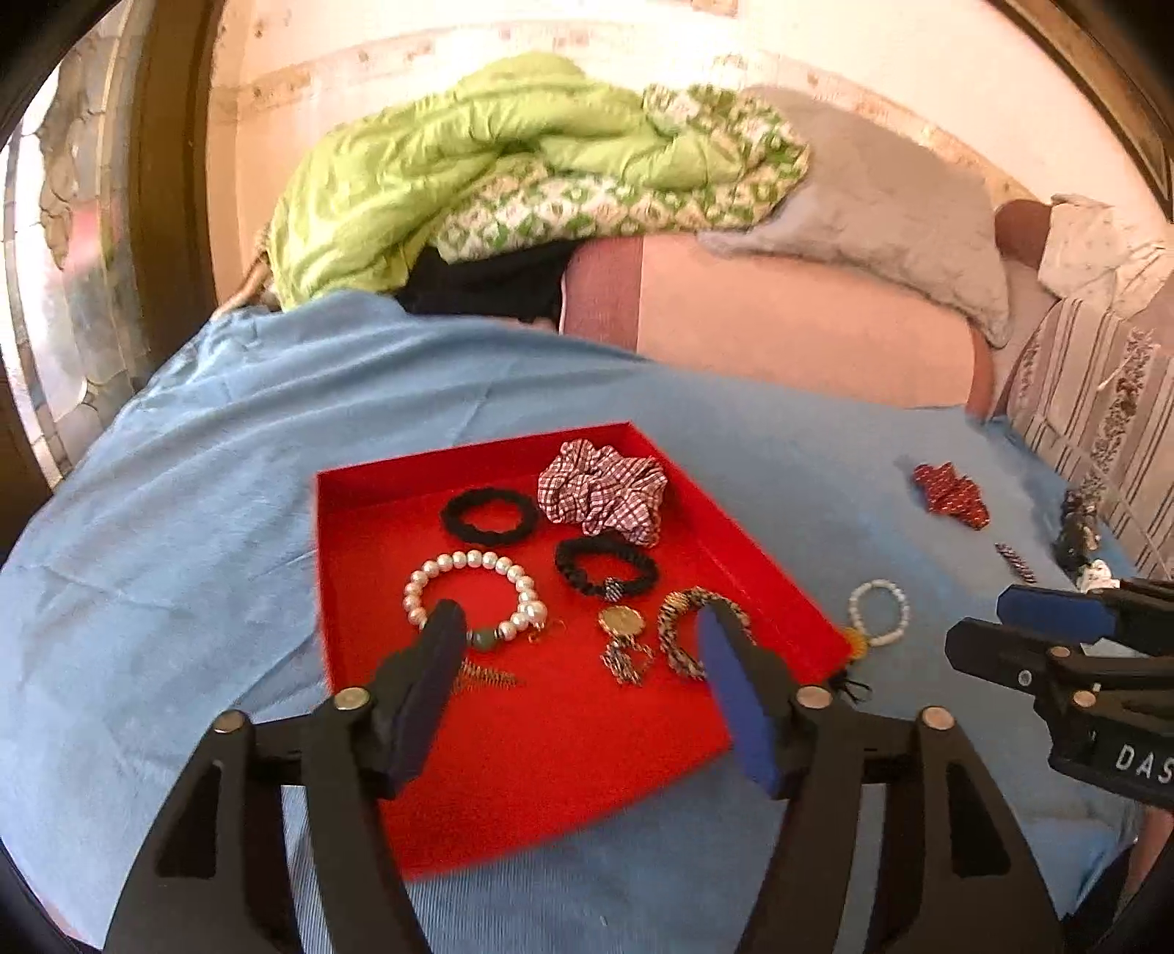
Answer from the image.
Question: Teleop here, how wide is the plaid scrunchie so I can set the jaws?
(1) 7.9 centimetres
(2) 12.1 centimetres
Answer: 1

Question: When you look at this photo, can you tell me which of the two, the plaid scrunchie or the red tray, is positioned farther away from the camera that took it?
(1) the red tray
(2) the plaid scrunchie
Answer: 2

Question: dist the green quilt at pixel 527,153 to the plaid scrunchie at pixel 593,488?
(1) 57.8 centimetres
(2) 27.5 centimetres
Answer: 1

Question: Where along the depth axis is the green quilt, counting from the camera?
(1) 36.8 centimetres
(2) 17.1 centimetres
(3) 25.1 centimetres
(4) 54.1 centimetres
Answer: 4

